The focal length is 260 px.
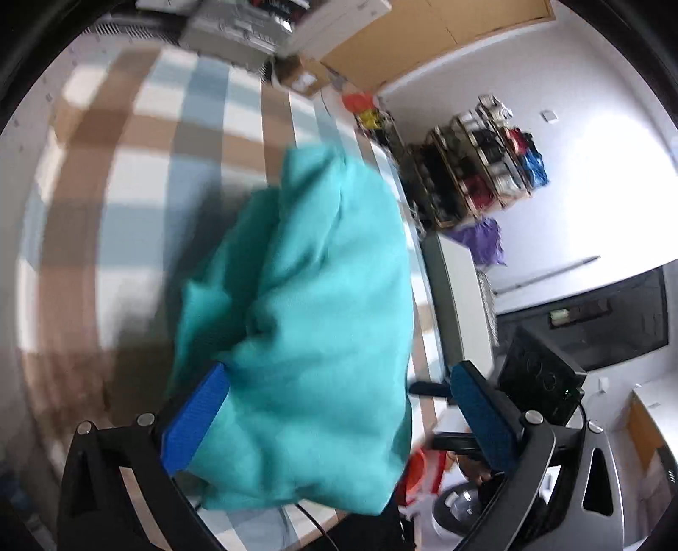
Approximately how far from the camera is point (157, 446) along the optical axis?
0.049 meters

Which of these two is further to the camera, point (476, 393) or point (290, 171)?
point (290, 171)

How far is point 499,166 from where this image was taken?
1062 millimetres

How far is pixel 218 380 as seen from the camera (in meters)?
0.094

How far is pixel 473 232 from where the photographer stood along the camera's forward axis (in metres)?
1.209

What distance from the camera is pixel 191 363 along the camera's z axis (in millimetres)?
128

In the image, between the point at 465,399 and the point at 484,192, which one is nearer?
the point at 465,399

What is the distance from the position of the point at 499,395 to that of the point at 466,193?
1408 millimetres

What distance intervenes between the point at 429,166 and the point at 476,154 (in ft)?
1.001

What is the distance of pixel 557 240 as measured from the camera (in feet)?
3.508

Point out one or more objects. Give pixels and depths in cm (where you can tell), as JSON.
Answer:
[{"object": "shelf", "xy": [482, 168], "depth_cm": 113.4}, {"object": "checked bedspread", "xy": [127, 204]}, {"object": "purple cloth", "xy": [483, 240], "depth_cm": 117.2}, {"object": "plain teal garment", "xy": [314, 322]}]

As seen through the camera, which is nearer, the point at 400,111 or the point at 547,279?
the point at 547,279

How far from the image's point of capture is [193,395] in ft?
0.244

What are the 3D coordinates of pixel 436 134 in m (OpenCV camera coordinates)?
(0.572, -0.906, 1.261)

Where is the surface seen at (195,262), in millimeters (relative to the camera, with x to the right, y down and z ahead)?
(-114, -21, 184)

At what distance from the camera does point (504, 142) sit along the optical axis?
100.8 centimetres

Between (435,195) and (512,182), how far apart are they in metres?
0.456

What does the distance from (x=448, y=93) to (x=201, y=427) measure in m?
2.188
